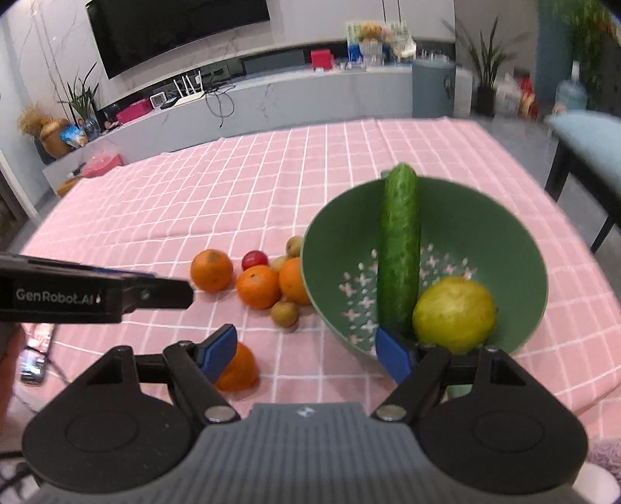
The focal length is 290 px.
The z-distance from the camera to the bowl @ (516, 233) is 20.4 cm.
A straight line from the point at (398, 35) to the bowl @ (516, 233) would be 180.3 cm long.
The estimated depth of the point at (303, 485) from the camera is 3.5 cm.
